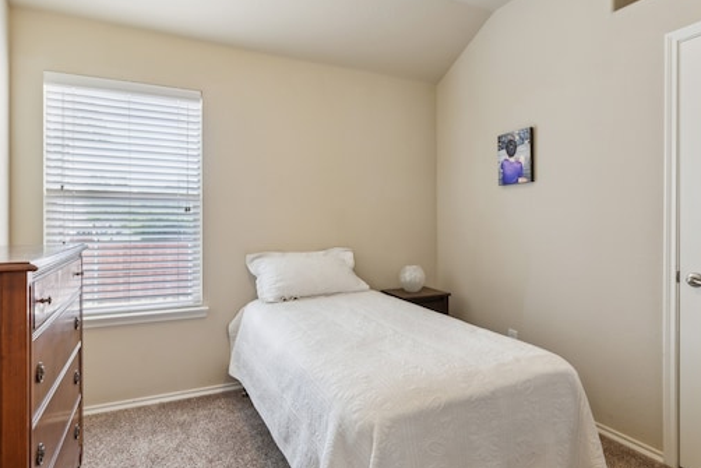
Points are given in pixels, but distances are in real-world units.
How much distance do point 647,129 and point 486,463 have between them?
1.83 meters

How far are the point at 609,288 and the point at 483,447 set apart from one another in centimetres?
141

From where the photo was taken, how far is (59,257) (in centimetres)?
111

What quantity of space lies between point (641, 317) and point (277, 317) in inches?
78.1

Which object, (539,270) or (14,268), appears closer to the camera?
(14,268)

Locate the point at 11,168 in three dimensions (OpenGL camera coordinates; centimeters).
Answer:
(-201, 39, -246)

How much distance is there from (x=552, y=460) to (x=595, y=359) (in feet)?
3.62

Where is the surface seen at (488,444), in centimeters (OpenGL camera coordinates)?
(47, -72, -145)

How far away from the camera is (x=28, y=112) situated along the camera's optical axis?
8.13ft

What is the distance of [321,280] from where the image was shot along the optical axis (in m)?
2.93

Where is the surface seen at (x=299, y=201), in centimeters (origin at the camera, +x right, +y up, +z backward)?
(-40, 26, -321)

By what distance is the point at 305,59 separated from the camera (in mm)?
3176

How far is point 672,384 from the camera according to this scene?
6.71 ft

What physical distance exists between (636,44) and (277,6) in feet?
7.02

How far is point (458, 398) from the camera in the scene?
4.65ft

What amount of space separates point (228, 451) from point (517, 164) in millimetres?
2511

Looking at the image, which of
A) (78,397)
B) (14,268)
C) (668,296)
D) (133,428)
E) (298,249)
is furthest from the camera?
(298,249)

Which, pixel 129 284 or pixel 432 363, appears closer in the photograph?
pixel 432 363

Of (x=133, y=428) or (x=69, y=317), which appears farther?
(x=133, y=428)

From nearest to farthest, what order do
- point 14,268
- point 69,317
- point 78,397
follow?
point 14,268 < point 69,317 < point 78,397

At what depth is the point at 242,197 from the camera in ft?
9.91

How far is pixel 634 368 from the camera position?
2225 mm

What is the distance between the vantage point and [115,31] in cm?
264
